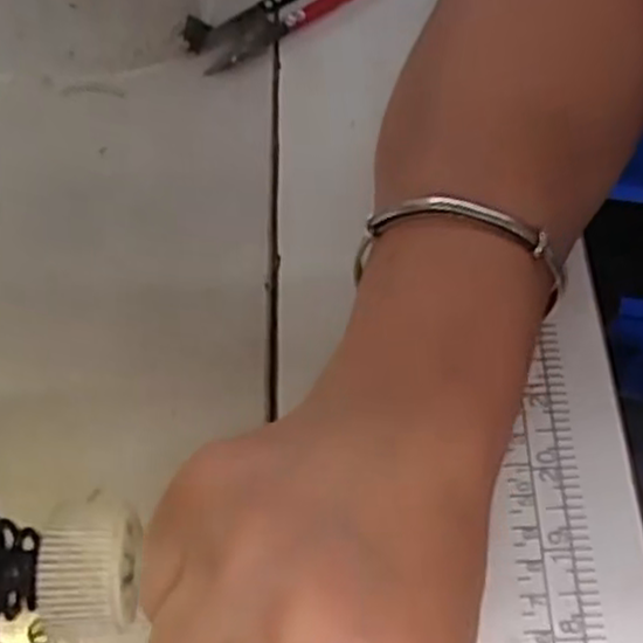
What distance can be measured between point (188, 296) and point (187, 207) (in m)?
0.036

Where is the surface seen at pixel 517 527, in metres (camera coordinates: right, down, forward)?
(0.059, 0.062, 0.263)

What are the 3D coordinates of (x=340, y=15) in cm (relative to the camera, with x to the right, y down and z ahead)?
(0.8, -12.8, 36.6)

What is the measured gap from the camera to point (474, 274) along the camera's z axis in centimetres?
23.9

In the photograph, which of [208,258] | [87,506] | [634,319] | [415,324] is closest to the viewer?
[415,324]

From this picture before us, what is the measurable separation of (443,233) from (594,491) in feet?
0.315

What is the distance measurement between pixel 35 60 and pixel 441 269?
0.199 m

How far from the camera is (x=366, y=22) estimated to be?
0.369 meters

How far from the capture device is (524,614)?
25.1 cm

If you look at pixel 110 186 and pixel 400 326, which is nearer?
pixel 400 326

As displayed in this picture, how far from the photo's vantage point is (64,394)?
0.285 meters

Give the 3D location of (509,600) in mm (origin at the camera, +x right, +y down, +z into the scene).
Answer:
(54, 81, 253)

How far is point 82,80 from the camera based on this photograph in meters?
0.347

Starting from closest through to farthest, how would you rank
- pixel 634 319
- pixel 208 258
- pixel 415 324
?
pixel 415 324
pixel 208 258
pixel 634 319

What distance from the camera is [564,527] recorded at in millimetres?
263

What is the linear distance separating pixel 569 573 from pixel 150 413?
0.139 m

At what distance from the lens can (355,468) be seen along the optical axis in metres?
0.203

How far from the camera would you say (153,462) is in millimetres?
273

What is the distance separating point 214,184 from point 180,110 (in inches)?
1.48

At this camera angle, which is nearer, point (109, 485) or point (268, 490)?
point (268, 490)

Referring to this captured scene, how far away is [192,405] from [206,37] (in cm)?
16.2

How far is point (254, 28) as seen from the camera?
1.169ft

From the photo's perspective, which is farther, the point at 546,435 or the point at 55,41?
the point at 55,41
